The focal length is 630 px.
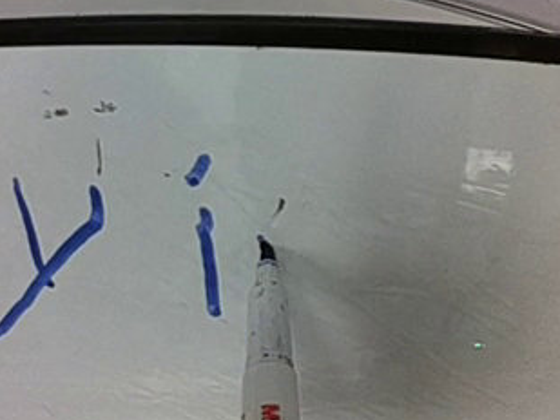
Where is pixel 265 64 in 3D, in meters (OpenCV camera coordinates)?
(-0.003, -0.029, 0.122)

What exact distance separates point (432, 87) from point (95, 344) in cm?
10.8

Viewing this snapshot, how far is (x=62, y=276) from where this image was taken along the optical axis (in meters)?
0.152

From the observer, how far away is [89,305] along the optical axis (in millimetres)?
155

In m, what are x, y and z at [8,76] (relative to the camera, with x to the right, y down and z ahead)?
(-0.061, -0.029, 0.129)

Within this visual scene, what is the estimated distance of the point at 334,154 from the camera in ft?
0.424

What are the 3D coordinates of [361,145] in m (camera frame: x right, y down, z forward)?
(0.017, -0.013, 0.128)

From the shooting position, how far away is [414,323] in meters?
0.147

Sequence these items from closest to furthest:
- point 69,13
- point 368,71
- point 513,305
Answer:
1. point 368,71
2. point 513,305
3. point 69,13

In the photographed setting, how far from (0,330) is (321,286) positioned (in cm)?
9.2

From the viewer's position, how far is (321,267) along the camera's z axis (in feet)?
0.466

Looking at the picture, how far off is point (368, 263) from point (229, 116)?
46 mm

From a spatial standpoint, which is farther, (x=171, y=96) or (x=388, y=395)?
(x=388, y=395)

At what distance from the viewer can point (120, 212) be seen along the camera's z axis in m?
0.141

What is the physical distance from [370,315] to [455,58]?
64 millimetres

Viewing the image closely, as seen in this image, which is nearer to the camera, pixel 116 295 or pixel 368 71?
pixel 368 71

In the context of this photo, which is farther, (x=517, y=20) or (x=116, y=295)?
(x=517, y=20)

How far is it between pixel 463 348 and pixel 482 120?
5.9 centimetres

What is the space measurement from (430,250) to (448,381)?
0.040 metres

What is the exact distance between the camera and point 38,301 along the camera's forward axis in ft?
0.514

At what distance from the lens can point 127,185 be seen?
0.138 metres

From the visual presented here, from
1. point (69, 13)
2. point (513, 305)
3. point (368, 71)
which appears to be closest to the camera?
point (368, 71)

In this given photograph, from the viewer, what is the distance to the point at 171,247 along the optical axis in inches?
5.67
